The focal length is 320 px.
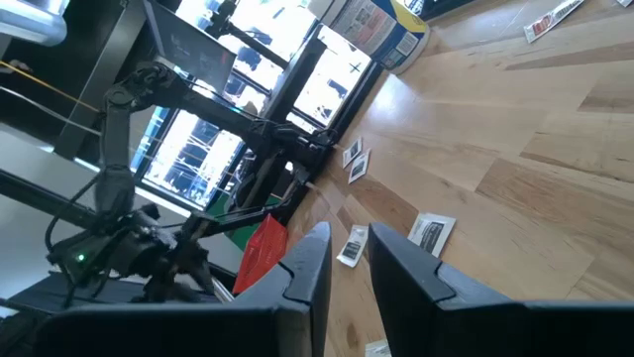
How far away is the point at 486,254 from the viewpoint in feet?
0.82

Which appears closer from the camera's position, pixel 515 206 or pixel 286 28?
pixel 515 206

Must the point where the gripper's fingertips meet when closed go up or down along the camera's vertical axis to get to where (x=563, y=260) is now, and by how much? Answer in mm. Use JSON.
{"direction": "down", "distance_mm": 32}

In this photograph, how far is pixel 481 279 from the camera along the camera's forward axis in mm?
244

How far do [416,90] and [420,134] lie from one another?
0.11 metres

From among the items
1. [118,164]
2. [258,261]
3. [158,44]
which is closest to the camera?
[118,164]

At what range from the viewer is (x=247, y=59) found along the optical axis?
9.917 ft

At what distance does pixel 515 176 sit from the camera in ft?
0.87

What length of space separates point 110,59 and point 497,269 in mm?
2619

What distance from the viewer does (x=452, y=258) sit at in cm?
27.9

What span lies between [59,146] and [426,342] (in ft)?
9.68

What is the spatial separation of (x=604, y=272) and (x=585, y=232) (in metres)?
0.03

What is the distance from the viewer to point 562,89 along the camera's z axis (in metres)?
0.27

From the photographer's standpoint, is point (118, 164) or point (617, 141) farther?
point (118, 164)

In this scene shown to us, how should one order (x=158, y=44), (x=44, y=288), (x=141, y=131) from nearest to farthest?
(x=158, y=44), (x=44, y=288), (x=141, y=131)

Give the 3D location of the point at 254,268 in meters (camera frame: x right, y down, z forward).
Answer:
(-0.137, 0.175, 0.641)

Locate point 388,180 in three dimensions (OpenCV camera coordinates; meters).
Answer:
(0.090, 0.001, 0.444)

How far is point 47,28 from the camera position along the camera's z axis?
6.034ft

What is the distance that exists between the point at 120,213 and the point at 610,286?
22.73 inches

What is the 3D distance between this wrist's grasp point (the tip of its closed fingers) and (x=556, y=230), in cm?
17.9

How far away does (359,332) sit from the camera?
336 millimetres

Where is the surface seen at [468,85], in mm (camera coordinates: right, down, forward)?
(177, -115, 392)

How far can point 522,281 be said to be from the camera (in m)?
0.22

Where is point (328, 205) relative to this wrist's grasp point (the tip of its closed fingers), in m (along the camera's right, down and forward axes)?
(-0.001, 0.028, 0.484)

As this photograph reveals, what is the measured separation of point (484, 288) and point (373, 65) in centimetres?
72.0

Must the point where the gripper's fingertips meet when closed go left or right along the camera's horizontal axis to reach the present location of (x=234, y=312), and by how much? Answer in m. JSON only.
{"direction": "left", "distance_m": 0.020}

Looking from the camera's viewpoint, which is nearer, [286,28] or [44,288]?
[44,288]
